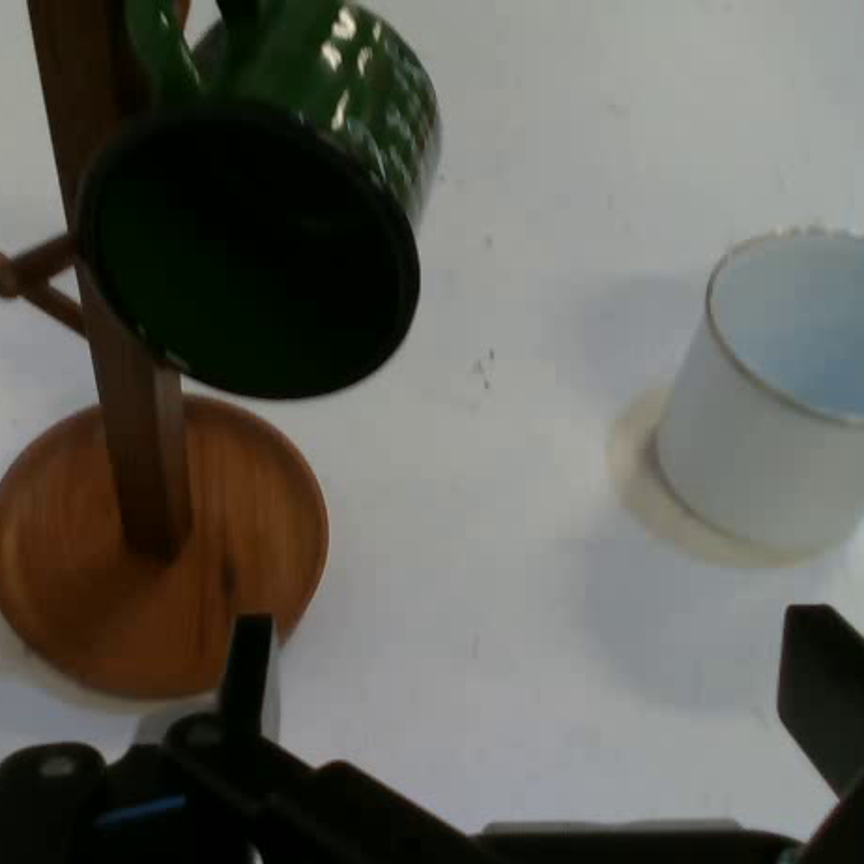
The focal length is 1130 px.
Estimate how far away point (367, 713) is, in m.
0.461
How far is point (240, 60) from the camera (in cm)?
28.1
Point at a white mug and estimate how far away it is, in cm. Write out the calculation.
Pixel: (788, 425)
Opposite edges: (750, 538), (854, 236)
Size in pixels = √((854 − 750)² + (538 − 236)²) = 319 px
True size ≈ 13.7 cm
Depth = focal length × true size ÷ size in pixels = 1130 × 13.7 ÷ 319 = 48.5 cm
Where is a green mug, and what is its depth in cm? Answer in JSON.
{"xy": [247, 223], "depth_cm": 35.9}
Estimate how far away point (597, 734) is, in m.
0.458
